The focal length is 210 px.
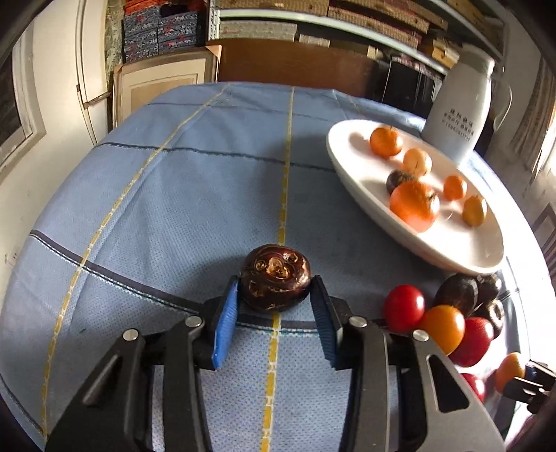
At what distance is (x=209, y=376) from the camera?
3.67 inches

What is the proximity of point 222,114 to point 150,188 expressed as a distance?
19.4 cm

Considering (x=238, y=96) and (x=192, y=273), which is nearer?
(x=192, y=273)

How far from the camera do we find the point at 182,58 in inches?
29.30

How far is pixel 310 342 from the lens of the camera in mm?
112

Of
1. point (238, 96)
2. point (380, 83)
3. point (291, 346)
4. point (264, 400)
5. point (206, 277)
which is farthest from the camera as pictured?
point (380, 83)

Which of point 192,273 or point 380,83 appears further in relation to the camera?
point 380,83

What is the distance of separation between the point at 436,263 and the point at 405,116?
55.8cm

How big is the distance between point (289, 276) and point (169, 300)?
77 millimetres

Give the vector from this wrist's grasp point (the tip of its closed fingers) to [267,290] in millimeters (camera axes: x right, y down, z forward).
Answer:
(-3, -3, -23)

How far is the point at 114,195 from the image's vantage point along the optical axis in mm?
168

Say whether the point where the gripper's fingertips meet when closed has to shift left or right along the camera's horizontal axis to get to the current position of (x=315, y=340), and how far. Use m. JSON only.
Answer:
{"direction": "right", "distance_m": 0.024}

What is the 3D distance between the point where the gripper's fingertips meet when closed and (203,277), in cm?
4.6

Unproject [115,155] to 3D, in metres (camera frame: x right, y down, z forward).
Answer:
(-0.208, -0.097, 0.210)

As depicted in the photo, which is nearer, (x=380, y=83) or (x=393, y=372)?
(x=393, y=372)

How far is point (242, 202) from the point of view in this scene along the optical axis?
178 millimetres

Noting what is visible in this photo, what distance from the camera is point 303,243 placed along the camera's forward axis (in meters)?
0.158

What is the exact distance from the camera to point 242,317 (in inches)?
4.66

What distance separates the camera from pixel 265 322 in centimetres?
11.8

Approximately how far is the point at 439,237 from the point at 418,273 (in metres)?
0.054

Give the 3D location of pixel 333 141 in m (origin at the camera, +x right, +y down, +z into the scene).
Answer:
(0.059, -0.088, 0.197)

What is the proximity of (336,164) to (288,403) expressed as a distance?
6.79 inches

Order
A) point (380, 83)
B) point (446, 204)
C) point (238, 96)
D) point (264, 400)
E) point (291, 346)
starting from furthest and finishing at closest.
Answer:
point (380, 83), point (238, 96), point (446, 204), point (291, 346), point (264, 400)

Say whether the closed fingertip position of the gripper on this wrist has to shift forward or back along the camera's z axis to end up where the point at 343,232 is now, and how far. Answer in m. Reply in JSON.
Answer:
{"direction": "forward", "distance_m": 0.039}

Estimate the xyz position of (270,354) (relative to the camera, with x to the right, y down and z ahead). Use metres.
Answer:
(-0.002, 0.070, 0.106)

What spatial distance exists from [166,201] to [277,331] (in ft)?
0.457

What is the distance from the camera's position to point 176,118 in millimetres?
285
